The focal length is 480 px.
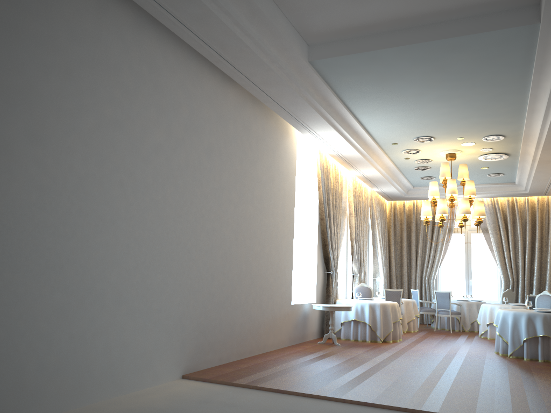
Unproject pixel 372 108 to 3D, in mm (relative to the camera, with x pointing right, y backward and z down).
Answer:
(1729, -8544, -1749)

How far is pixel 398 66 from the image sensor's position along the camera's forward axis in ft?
22.4

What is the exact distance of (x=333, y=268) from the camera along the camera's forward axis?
428 inches

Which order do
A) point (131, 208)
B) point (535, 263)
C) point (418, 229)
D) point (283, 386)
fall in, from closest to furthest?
point (131, 208) → point (283, 386) → point (535, 263) → point (418, 229)

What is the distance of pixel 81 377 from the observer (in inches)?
178

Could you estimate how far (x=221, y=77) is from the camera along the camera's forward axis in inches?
276

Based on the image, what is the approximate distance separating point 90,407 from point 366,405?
8.99ft

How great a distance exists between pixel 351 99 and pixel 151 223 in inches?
169

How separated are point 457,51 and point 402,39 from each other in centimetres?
76

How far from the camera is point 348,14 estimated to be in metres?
5.99

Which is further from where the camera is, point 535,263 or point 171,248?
point 535,263

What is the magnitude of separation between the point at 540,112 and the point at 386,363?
498 centimetres

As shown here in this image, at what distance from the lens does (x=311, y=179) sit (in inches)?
427

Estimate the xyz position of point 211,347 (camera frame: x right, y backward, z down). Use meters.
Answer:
(-0.88, -6.56, 1.94)

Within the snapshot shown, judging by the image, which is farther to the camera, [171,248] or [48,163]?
[171,248]

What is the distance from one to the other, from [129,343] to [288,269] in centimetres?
433

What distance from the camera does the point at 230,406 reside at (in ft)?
15.6

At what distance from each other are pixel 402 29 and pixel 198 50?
268cm

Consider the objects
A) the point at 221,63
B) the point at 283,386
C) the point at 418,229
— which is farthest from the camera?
the point at 418,229

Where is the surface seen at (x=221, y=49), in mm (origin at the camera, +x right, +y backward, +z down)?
(-679, -5990, -1976)

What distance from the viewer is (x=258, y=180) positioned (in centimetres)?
800

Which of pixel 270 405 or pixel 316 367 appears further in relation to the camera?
pixel 316 367

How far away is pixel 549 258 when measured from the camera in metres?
14.1
